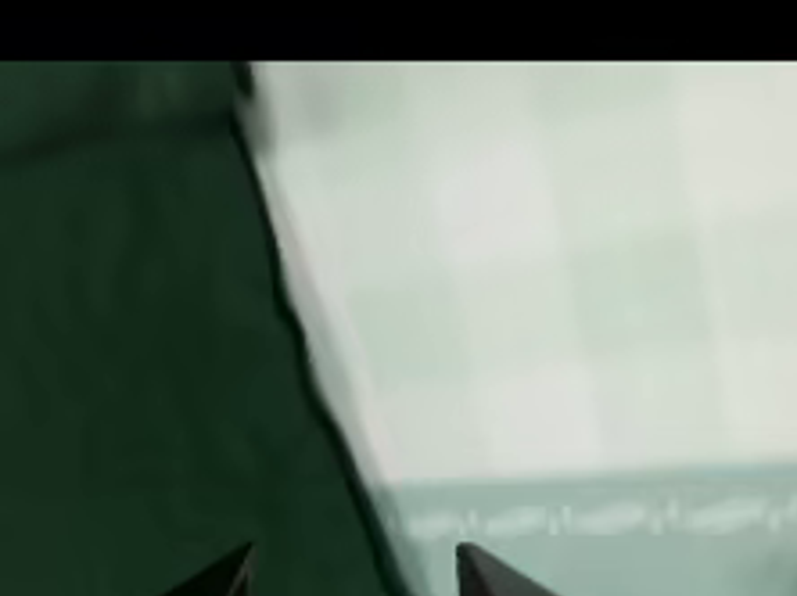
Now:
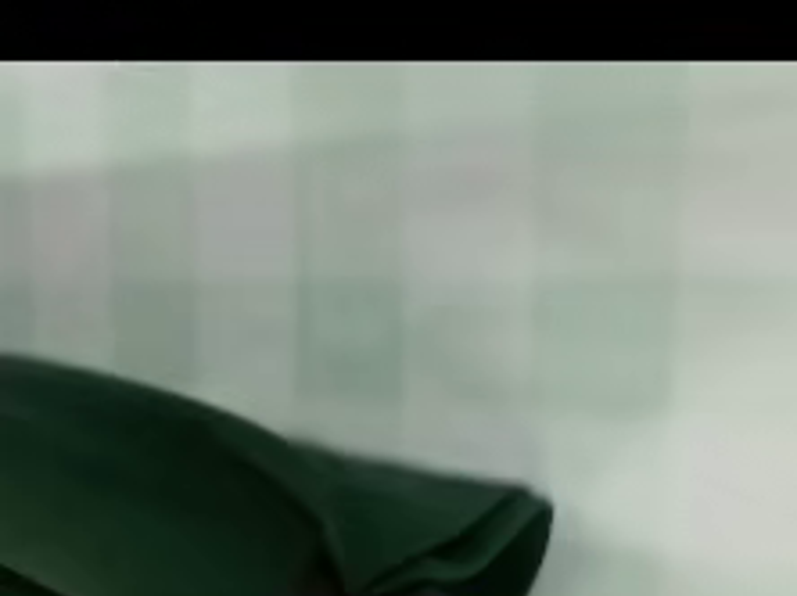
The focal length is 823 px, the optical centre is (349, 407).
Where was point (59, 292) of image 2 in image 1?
out of view
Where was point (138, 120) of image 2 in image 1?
out of view
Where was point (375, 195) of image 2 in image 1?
out of view
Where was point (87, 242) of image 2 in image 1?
out of view
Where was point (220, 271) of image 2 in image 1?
out of view
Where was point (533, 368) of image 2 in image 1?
out of view
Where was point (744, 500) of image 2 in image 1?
out of view
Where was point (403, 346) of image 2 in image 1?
out of view
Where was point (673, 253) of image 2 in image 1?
out of view
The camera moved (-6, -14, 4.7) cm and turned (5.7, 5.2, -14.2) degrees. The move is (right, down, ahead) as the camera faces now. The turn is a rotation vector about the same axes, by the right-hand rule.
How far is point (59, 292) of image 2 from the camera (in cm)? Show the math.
In image 1: out of view, so can't triangulate
Estimated depth ≈ 31.3 cm
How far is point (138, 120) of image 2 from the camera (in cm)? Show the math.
In image 1: out of view, so can't triangulate
Estimated depth ≈ 28.7 cm
